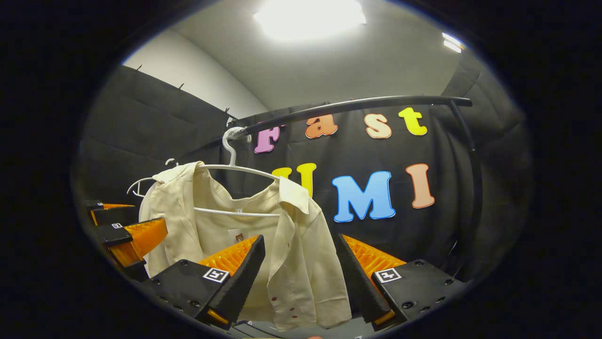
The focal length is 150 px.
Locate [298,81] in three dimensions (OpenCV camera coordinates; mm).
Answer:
(-62, -1739, 2089)

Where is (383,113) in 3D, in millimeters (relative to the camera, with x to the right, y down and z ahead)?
(574, -478, 877)

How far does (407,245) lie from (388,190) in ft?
1.227

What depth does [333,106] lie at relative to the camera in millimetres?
197

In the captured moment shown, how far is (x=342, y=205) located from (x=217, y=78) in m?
2.617

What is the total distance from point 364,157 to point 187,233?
0.869 metres

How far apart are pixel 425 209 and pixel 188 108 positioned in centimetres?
178.7

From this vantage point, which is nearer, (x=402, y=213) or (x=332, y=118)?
(x=402, y=213)

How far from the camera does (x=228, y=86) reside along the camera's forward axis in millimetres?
1890

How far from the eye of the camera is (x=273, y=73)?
1.889 meters

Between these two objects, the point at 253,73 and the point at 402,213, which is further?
the point at 253,73

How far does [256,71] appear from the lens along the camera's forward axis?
1.824 meters

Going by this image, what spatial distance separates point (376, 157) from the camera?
0.787m

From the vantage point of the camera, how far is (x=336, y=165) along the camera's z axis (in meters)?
0.843

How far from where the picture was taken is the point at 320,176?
84.7 centimetres

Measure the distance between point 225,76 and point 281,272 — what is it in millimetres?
2891

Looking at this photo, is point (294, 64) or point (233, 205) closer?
point (233, 205)

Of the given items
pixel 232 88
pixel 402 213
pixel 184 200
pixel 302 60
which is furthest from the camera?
pixel 232 88

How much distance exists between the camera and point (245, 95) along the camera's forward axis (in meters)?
2.292

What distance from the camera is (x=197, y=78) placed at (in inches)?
51.91

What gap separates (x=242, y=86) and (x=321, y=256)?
3.018 m

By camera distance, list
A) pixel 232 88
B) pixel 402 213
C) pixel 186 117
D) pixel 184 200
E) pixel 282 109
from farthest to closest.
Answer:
pixel 232 88
pixel 282 109
pixel 186 117
pixel 402 213
pixel 184 200

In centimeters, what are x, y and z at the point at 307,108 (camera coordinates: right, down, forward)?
(4.5, -58.5, 109.1)
